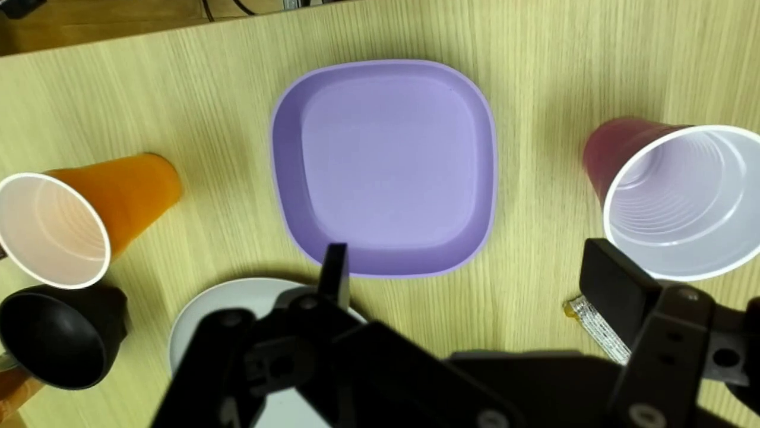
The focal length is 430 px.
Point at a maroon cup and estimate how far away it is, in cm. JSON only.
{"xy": [677, 196], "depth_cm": 30.9}
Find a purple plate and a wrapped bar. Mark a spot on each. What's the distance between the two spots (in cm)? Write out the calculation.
Purple plate: pixel (389, 161), depth ≈ 37.8 cm
Wrapped bar: pixel (599, 333), depth ≈ 38.4 cm
Gap in the image plane ≈ 24.1 cm
Depth gap = 38.4 - 37.8 = 0.6 cm
Distance = √(gap in the image plane² + depth gap²) = √(24.1² + 0.6²) = 24.1 cm
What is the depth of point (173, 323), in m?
0.49
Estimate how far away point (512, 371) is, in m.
0.09
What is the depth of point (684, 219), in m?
0.30
